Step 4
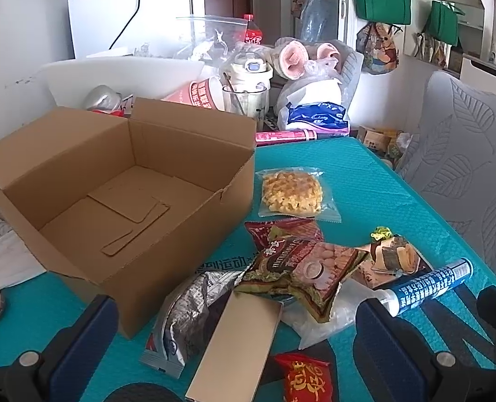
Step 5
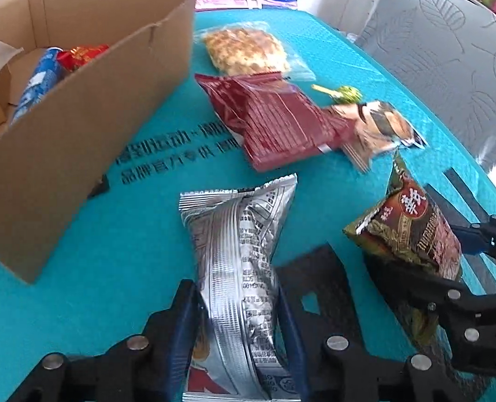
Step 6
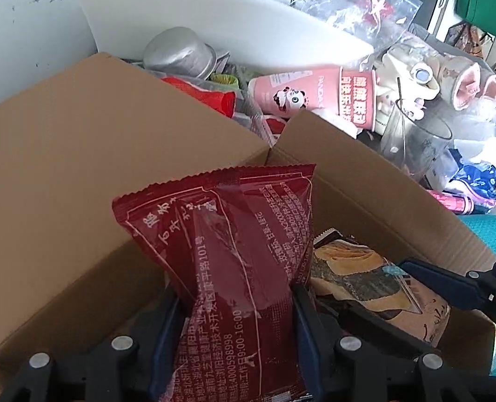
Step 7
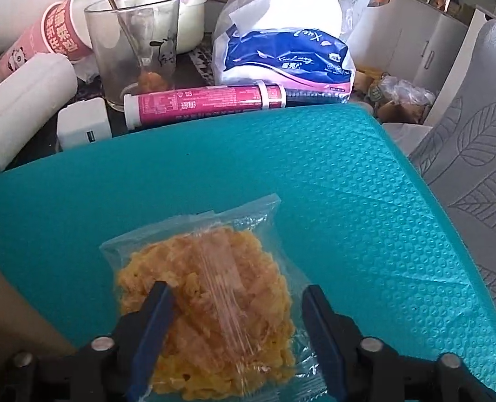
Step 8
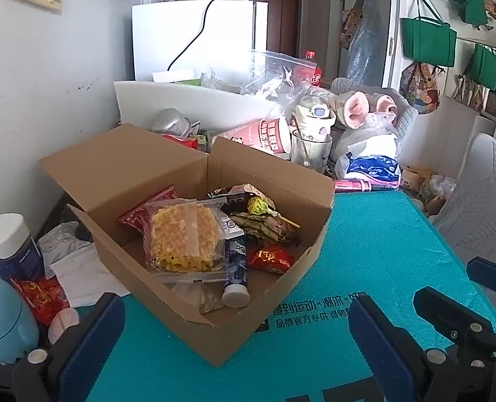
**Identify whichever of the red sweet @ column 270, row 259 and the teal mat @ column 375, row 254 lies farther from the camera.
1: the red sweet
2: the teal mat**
2

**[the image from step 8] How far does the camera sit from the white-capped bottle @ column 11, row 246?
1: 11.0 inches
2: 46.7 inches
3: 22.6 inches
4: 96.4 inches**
1

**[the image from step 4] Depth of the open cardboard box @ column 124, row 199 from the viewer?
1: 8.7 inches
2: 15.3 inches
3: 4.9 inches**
2

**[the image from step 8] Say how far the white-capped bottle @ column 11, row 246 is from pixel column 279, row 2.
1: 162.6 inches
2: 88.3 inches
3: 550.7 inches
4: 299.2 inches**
1

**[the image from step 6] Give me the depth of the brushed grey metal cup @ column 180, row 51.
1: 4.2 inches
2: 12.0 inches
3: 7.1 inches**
2

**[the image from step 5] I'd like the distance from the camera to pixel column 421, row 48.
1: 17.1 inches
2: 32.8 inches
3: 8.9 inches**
1

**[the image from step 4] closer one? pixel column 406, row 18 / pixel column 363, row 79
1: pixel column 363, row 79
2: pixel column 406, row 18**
2

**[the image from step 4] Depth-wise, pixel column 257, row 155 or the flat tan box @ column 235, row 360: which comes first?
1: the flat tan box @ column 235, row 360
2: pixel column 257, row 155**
1

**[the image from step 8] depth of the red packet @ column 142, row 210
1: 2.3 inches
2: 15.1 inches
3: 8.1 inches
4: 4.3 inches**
2

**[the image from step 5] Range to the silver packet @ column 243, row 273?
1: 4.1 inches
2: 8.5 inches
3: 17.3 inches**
1

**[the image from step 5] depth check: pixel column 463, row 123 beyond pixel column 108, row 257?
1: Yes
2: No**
1

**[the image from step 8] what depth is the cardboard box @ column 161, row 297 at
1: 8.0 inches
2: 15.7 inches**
1

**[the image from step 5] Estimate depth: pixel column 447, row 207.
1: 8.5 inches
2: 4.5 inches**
1

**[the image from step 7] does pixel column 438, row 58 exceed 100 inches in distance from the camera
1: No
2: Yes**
1

